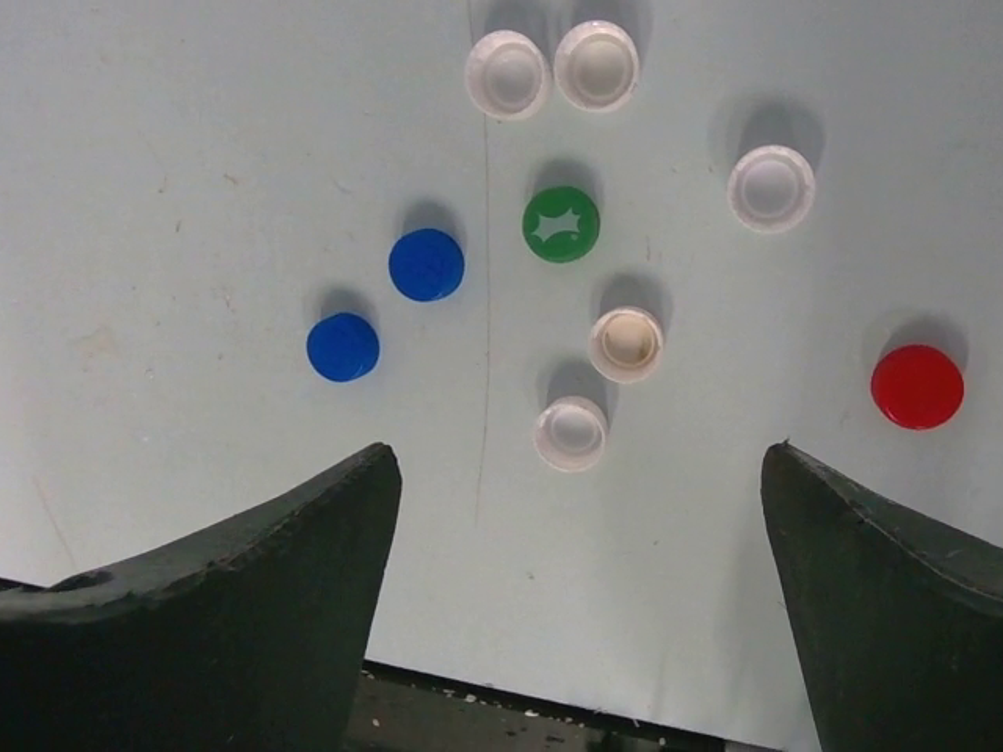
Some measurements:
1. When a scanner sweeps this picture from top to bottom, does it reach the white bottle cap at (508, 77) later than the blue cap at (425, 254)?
no
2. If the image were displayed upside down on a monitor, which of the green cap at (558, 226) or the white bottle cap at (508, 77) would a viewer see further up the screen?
the green cap
